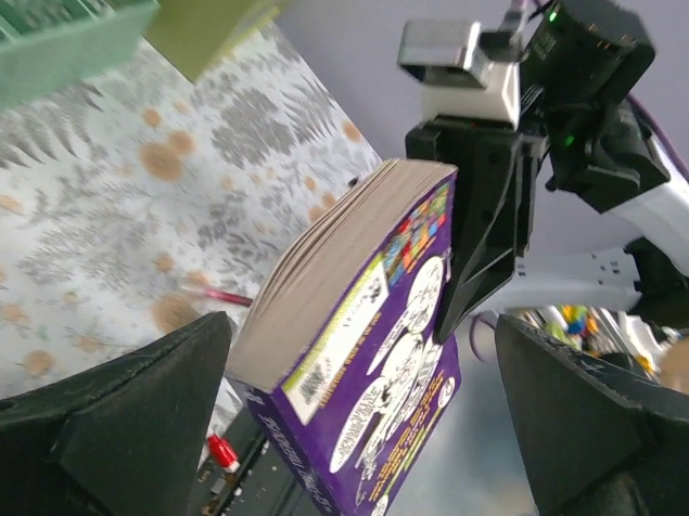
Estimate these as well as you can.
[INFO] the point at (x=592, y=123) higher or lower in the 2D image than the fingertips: Higher.
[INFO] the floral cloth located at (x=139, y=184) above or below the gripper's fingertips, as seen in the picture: Above.
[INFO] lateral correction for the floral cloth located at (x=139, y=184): Left.
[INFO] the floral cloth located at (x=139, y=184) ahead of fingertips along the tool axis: 0.28 m.
